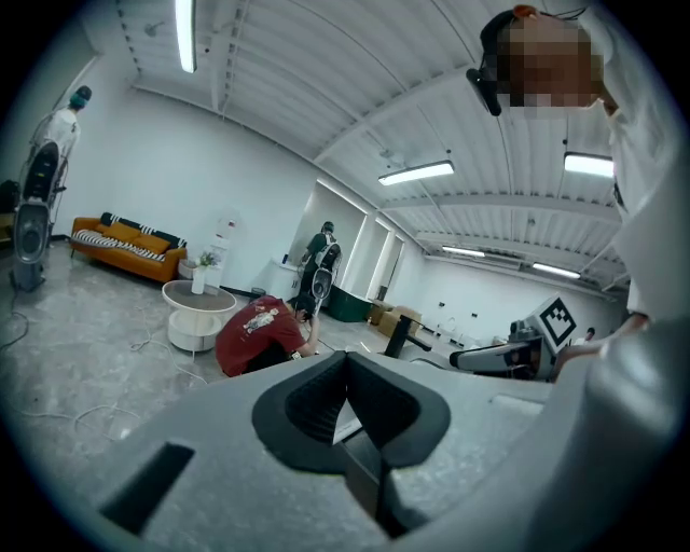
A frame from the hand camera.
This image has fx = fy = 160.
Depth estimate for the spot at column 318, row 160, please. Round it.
Approximately 8 ft

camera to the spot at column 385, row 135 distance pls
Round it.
Approximately 6 ft

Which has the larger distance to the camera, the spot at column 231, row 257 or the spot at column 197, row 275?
The spot at column 231, row 257

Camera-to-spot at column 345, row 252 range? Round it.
Approximately 13 ft

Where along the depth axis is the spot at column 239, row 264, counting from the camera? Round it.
Approximately 8 ft

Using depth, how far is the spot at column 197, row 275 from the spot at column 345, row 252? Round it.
Approximately 10 ft

